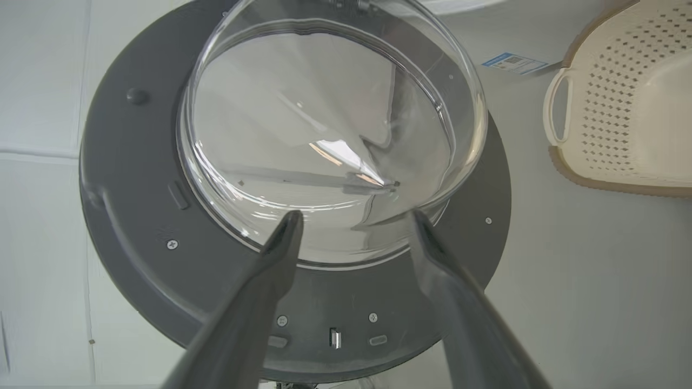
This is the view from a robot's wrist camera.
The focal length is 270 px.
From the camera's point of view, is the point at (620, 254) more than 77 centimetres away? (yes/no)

no

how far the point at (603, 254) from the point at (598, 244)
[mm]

18

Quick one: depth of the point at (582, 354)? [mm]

385

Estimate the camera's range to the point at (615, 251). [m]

0.383

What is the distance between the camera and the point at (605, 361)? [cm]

36.1

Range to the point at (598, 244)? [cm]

41.1

